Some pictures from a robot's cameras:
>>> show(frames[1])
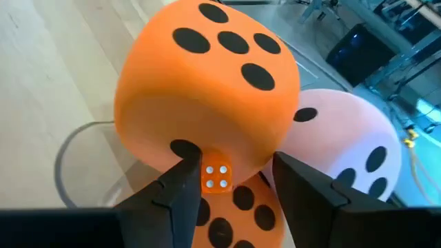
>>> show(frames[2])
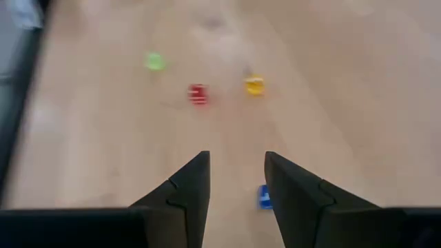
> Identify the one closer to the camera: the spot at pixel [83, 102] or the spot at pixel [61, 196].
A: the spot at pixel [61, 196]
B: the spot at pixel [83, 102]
A
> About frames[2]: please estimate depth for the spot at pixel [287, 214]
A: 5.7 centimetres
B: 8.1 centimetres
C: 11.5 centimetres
B
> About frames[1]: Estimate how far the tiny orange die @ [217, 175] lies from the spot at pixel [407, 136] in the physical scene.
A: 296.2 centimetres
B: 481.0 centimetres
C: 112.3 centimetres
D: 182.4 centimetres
A
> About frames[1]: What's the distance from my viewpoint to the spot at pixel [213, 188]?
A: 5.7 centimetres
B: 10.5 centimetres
B
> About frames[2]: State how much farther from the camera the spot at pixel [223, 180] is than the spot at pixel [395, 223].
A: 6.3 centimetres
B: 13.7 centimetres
B
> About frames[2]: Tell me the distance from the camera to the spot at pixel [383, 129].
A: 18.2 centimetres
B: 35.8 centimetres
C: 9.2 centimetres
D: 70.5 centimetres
A
